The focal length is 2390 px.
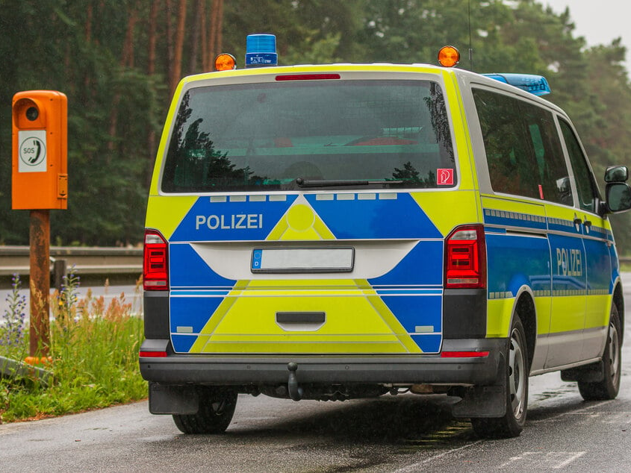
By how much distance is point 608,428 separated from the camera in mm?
15626

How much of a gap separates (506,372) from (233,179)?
6.34 feet

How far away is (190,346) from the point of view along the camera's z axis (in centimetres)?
1365

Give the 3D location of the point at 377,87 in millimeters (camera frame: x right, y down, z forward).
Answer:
(354, -851, 13663)

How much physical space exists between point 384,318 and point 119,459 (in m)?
1.74

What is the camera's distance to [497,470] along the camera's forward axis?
12317 millimetres

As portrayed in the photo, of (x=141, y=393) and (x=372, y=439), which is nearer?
(x=372, y=439)

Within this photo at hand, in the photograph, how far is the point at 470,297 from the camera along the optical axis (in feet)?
42.4

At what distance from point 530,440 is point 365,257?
2.05 m

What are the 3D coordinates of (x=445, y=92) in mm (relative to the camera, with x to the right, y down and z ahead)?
(731, -813, 13459)

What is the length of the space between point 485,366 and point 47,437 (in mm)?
3650

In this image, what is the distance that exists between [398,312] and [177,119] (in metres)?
2.01

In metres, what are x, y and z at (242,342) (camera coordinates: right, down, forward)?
(-0.41, 0.60, 13.46)

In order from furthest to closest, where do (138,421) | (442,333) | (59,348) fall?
(59,348), (138,421), (442,333)

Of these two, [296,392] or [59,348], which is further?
[59,348]

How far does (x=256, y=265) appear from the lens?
1346 centimetres

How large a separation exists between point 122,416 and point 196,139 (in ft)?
13.7

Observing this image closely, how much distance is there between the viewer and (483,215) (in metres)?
13.2

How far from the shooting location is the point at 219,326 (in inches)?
533

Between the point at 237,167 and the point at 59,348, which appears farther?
the point at 59,348

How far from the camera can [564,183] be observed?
17.1m

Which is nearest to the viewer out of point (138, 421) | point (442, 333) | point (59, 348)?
point (442, 333)

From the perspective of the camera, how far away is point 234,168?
13752 millimetres
